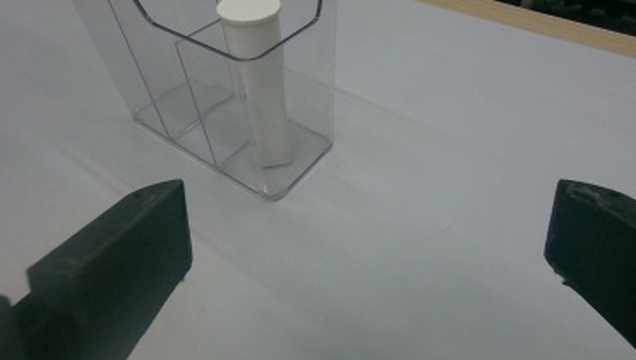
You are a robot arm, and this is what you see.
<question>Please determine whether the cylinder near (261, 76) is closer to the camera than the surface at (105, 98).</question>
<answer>Yep</answer>
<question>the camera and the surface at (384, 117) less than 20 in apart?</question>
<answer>Yep</answer>
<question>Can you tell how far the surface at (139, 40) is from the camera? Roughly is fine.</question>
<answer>~17 cm</answer>
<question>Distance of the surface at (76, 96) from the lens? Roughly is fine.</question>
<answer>~27 cm</answer>
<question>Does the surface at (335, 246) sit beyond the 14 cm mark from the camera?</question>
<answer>Yep</answer>
